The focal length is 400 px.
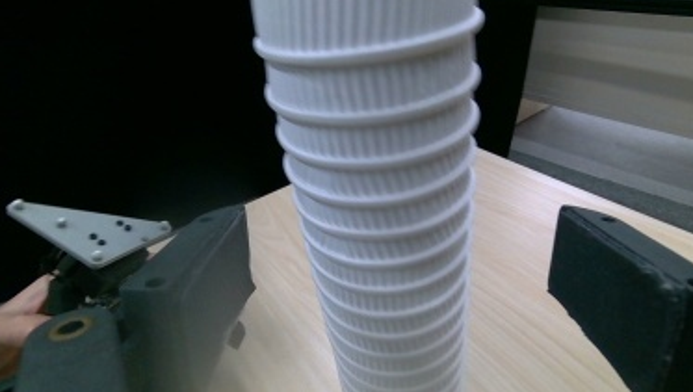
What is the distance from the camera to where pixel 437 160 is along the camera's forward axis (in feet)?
0.458

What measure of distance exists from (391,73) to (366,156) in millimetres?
29

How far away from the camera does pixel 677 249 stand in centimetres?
40.7

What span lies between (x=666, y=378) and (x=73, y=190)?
1.041 m

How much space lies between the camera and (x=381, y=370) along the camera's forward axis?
7.79 inches

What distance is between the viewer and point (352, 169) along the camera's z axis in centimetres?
13.9

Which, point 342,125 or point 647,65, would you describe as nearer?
point 342,125

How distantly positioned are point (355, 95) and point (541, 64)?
1.781 meters

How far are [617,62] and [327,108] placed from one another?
5.491 ft

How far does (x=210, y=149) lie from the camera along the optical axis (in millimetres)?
991

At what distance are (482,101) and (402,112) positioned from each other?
1.390m

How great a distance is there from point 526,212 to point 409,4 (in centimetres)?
44.0

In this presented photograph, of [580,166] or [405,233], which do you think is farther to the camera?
[580,166]

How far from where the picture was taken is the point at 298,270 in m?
0.470

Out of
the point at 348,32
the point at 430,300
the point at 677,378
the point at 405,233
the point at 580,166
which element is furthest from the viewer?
the point at 580,166

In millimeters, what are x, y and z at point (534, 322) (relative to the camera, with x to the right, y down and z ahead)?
(173, 117, 362)

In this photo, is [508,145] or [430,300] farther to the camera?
[508,145]

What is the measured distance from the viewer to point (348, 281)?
0.559 ft

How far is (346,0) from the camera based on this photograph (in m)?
0.113

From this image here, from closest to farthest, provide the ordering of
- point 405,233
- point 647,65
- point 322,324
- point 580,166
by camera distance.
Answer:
point 405,233, point 322,324, point 647,65, point 580,166

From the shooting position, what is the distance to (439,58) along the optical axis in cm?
12.4

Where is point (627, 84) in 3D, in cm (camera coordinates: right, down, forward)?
(101.1, -40.2, 140.9)

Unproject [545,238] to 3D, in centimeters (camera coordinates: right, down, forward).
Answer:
(22.8, 4.9, 45.2)
